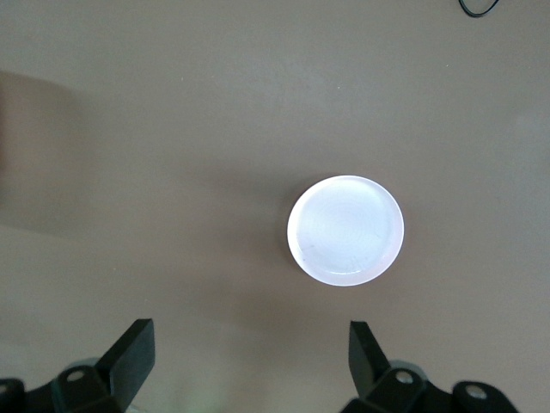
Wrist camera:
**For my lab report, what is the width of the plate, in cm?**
18.3

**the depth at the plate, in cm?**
54.1

